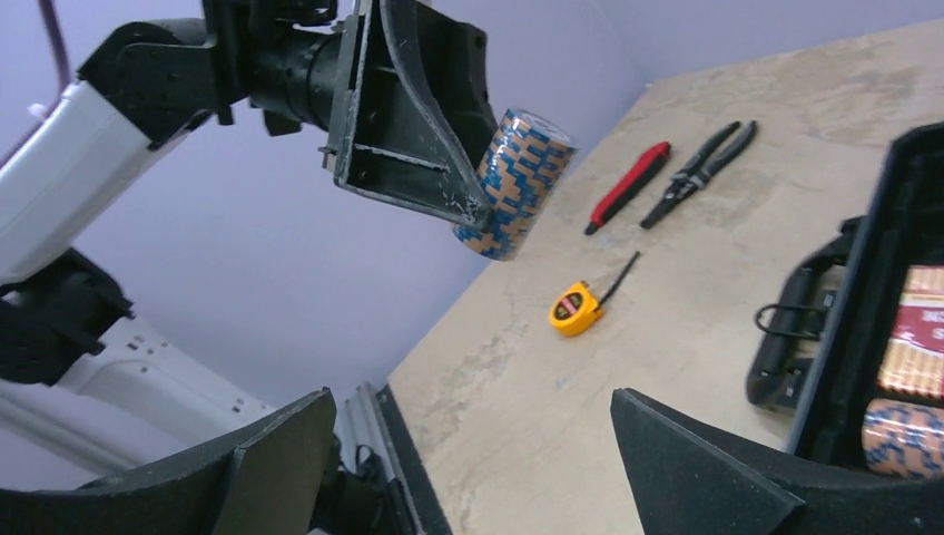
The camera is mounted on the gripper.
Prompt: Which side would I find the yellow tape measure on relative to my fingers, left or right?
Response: Right!

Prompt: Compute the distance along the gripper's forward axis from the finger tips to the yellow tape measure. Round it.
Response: 11 in more.

